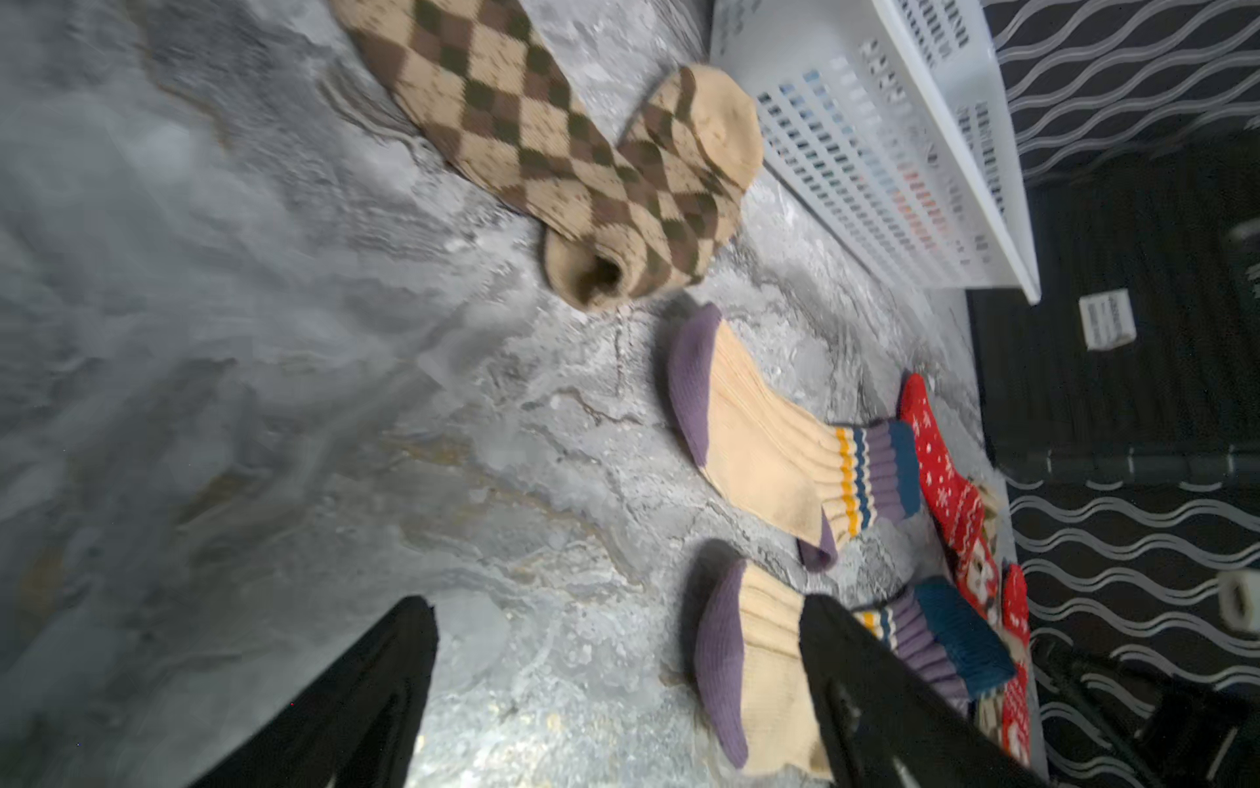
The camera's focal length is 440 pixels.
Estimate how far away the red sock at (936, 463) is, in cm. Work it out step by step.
Real span ≈ 16.0 cm
Opposite edges: (902, 392), (974, 543)
Span in the image = √((974 - 902)² + (543 - 392)²) = 167 px
Distance from the camera = focal length · real span / span in the image = 440 · 16.0 / 167 = 42.2 cm
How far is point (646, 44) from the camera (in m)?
0.24
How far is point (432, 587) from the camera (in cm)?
13.1
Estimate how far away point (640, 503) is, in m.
0.19
